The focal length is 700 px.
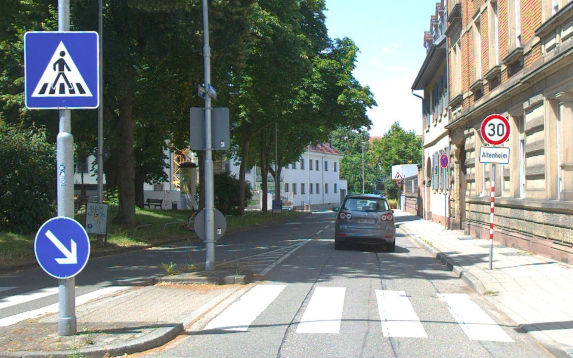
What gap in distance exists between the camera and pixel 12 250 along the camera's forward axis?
16.9 meters

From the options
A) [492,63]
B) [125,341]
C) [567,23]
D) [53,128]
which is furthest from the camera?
[53,128]

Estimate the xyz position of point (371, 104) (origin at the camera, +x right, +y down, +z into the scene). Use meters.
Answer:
(5.45, -4.56, 44.28)

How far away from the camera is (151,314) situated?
9207 mm

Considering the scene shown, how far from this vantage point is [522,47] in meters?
17.8

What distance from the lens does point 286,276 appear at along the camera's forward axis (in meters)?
13.4

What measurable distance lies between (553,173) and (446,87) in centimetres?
1705

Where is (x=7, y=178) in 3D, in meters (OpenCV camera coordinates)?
(-8.28, -0.01, 21.02)

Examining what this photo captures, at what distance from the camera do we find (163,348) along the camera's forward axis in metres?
7.11

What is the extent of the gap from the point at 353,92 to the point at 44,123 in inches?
836

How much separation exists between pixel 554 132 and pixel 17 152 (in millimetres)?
14801

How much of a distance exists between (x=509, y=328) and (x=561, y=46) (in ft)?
26.5

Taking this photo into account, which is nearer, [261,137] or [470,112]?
[470,112]

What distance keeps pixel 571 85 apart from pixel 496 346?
7761 millimetres

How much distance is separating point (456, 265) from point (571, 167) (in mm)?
3122

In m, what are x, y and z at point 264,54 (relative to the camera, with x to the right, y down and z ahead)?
(-1.01, -5.59, 32.94)

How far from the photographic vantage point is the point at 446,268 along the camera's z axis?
15661mm

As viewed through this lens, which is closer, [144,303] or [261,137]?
[144,303]

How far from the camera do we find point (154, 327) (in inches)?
293

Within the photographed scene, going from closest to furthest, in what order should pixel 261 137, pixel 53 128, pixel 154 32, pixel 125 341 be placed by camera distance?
pixel 125 341 < pixel 154 32 < pixel 53 128 < pixel 261 137

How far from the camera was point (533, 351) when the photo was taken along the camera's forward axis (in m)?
7.13

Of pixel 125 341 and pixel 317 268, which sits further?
pixel 317 268

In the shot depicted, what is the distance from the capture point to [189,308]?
9.48 m
